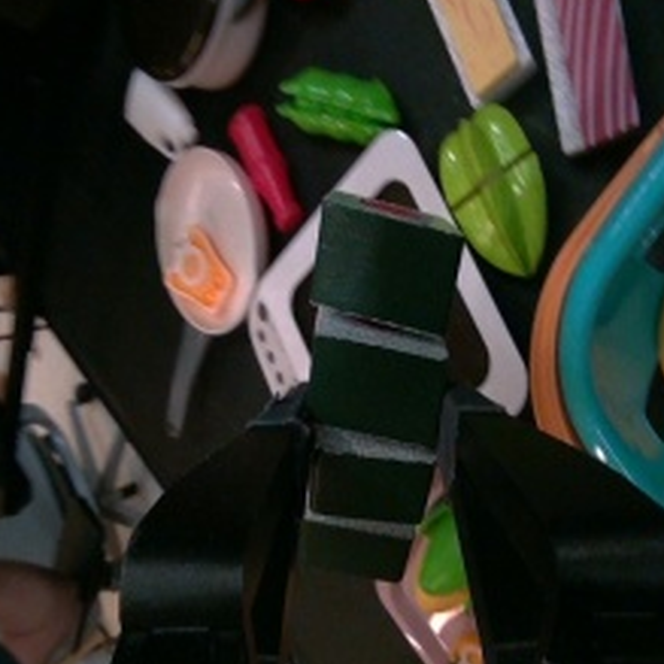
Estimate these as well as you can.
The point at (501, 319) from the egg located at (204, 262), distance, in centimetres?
25.4 cm
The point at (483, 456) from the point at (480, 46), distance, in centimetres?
22.8 cm
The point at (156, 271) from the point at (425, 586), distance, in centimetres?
34.6 cm
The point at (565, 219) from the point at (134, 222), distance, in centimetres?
41.3 cm
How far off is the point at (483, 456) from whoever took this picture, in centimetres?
9.7 cm
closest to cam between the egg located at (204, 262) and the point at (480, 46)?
the point at (480, 46)
